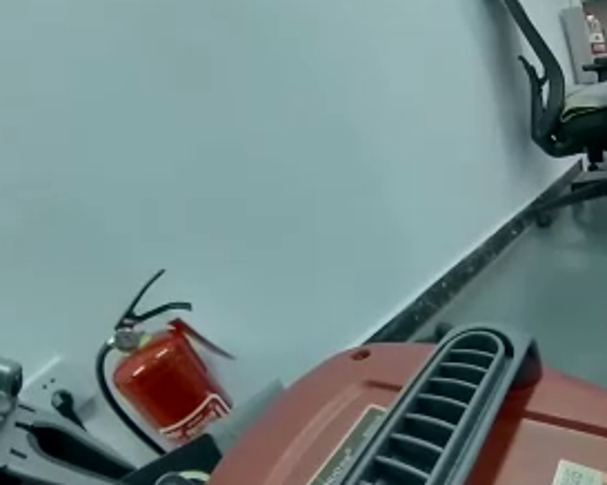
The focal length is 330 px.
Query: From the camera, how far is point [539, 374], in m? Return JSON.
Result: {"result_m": 0.113}
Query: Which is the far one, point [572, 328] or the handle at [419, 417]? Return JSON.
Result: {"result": "point [572, 328]"}
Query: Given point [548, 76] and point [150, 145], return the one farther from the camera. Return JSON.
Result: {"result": "point [548, 76]"}
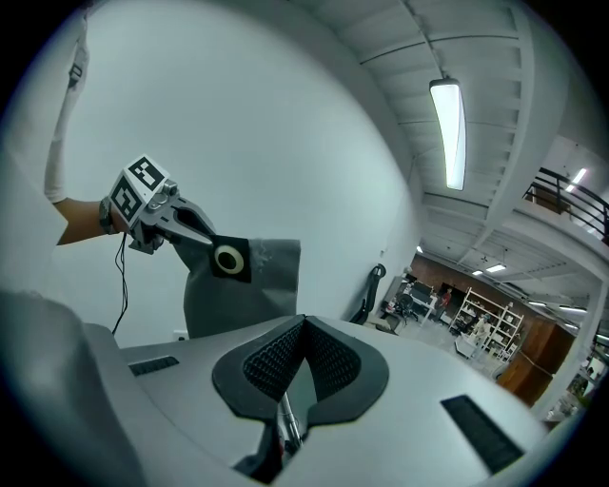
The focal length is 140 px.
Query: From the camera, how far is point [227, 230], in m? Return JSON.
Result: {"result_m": 0.593}
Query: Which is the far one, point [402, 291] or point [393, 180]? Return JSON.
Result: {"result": "point [402, 291]"}
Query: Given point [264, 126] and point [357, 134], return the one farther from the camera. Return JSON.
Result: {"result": "point [357, 134]"}
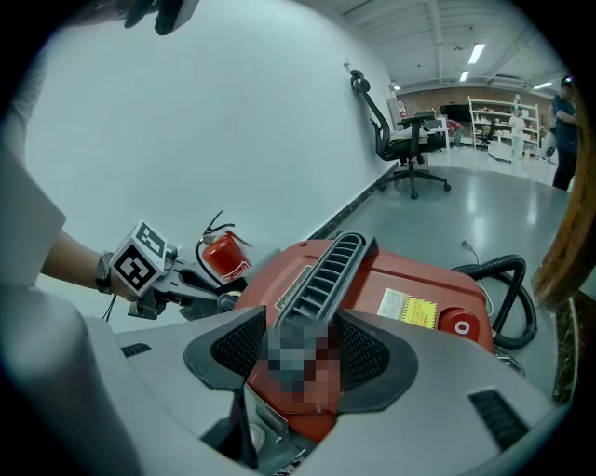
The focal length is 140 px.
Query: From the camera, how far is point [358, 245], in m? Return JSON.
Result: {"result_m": 0.109}
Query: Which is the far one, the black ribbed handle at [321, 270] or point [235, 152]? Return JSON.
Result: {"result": "point [235, 152]"}
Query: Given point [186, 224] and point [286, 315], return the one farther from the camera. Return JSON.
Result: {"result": "point [186, 224]"}
